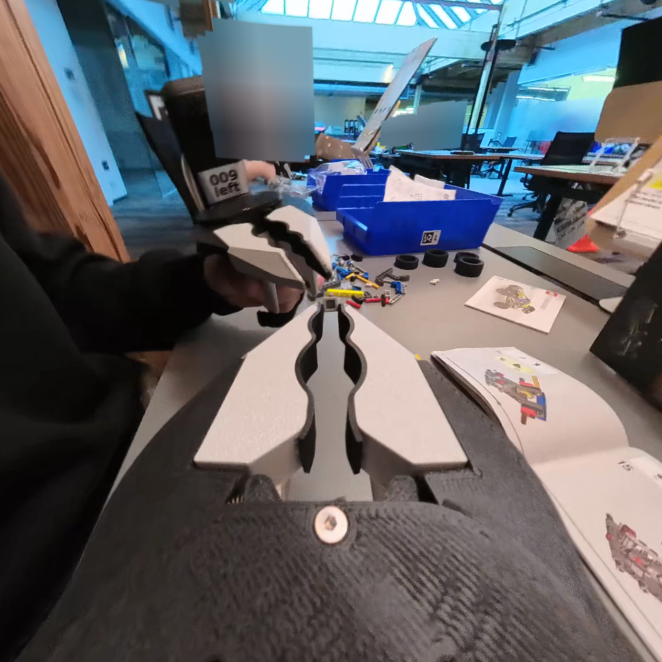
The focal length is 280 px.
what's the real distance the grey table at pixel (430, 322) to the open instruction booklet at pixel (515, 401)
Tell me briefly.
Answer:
About 155 millimetres.
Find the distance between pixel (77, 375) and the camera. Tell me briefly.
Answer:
Approximately 217 millimetres.
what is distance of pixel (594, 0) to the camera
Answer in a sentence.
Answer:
Pixel (594, 0) sits about 4214 millimetres away.
